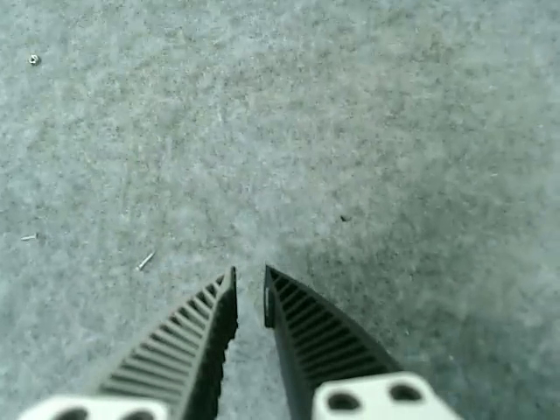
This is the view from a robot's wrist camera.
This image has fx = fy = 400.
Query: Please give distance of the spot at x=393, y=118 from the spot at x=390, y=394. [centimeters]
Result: 11.8 centimeters
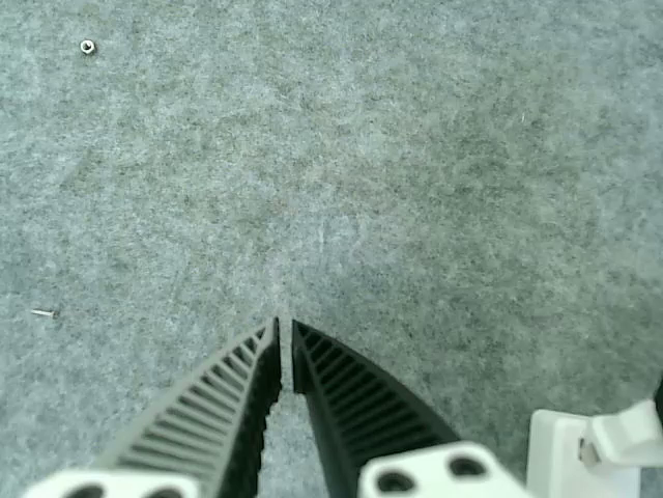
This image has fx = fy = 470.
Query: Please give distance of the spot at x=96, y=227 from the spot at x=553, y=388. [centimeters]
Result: 17.7 centimeters
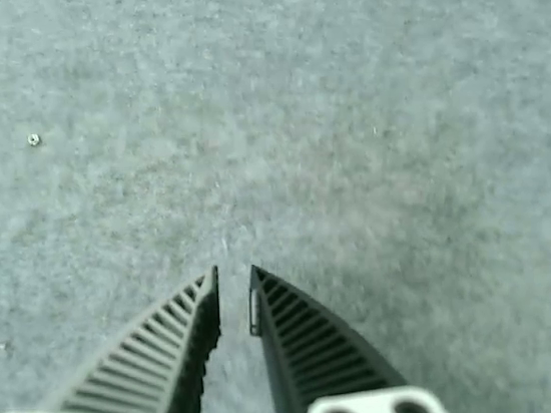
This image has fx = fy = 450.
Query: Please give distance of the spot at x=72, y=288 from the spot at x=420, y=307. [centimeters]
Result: 13.8 centimeters
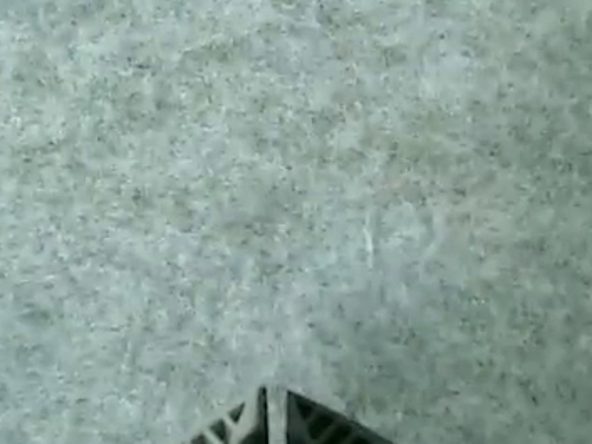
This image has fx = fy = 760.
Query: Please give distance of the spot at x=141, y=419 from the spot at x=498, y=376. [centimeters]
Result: 7.6 centimeters
